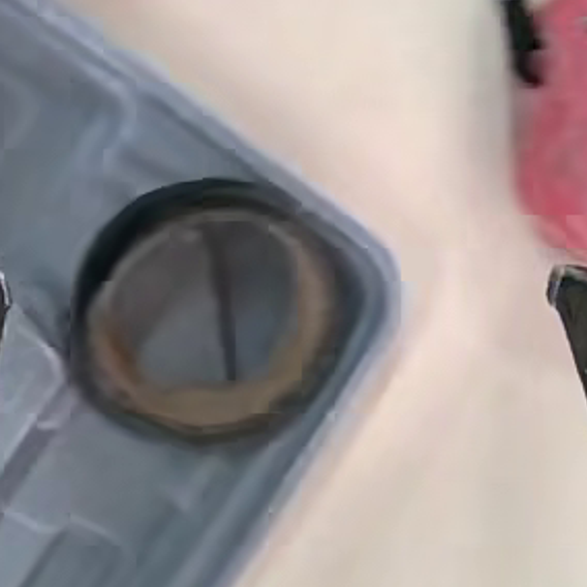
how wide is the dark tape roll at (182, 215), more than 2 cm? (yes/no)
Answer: Yes
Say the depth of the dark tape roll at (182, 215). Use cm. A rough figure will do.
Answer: Around 13 cm
